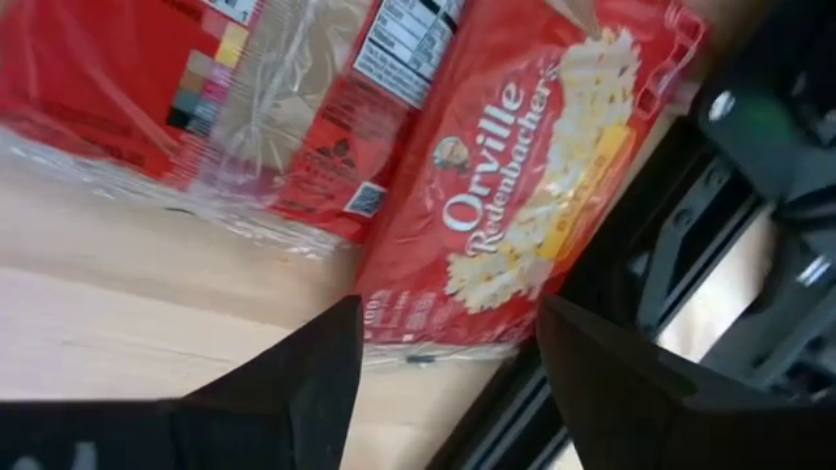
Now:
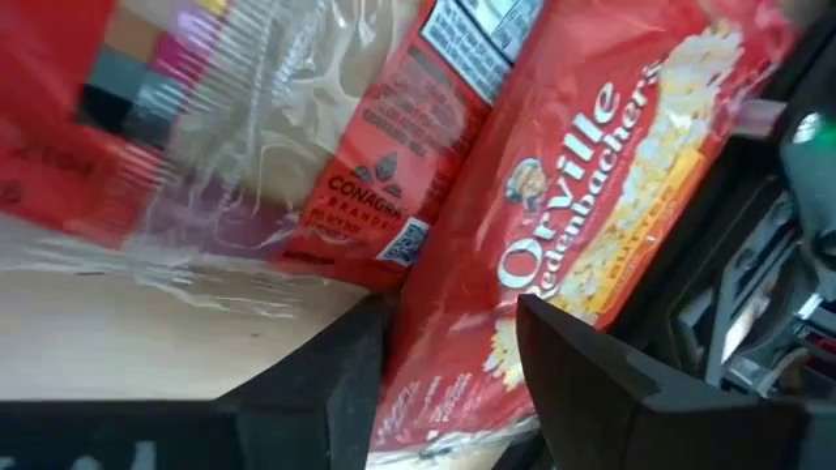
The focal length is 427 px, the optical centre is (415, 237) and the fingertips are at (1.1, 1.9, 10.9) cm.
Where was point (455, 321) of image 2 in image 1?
[415, 251]
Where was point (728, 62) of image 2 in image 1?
[630, 57]
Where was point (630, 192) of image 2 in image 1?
[557, 160]
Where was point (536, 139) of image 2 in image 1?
[454, 123]
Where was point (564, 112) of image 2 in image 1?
[476, 105]
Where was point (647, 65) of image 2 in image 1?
[543, 68]
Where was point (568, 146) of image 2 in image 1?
[484, 128]
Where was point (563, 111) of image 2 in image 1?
[474, 104]
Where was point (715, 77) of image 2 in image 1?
[624, 69]
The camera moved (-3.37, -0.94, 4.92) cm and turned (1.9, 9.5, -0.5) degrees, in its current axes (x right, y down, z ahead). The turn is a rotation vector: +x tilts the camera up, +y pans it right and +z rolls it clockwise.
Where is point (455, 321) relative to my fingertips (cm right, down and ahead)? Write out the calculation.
In image 1: (415, 251)
Lens distortion: small
With the camera's turn undone = (415, 251) rotated by (-1.9, -9.5, 0.5) degrees = (343, 265)
Shift in x = 343 - 455 = -112 px
Pixels from centre = 343 - 415 = -72 px
Depth = (focal length · move right - pixels from centre · move ahead) / shift = (427 · (-3.37) - (-72) · 4.92) / (-112) = (-1438.99 - (-354.24)) / (-112) = -1084.75 / (-112) = 9.7 cm
Right of the camera = (x - centre x) · depth / focal length = (455 - 415) · 9.7 / 427 = 0.9 cm
Down from the camera = (y - centre y) · depth / focal length = (321 - 237) · 9.7 / 427 = 1.9 cm
From the fingertips = (right, down, depth) - fingertips = (0.9, 1.9, 9.7) - (1.1, 1.9, 10.9) = (-0.2, 0.0, -1.2) cm
Between the fingers? yes
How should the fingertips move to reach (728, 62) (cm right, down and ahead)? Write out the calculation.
In image 1: (630, 57)
Lens distortion: small
With the camera's turn undone = (630, 57) rotated by (-1.9, -9.5, 0.5) degrees = (547, 86)
Shift in x = 547 - 728 = -181 px
Pixels from centre = 547 - 415 = 132 px
Depth = (focal length · move right - pixels from centre · move ahead) / shift = (427 · (-3.37) - 132 · 4.92) / (-181) = (-1438.99 - 649.44) / (-181) = -2088.43 / (-181) = 11.5 cm
Right of the camera = (x - centre x) · depth / focal length = (728 - 415) · 11.5 / 427 = 8.4 cm
Down from the camera = (y - centre y) · depth / focal length = (62 - 237) · 11.5 / 427 = -4.7 cm
From the fingertips = (right, down, depth) - fingertips = (8.4, -4.7, 11.5) - (1.1, 1.9, 10.9) = (7.3, -6.6, 0.6) cm
Between the fingers? no
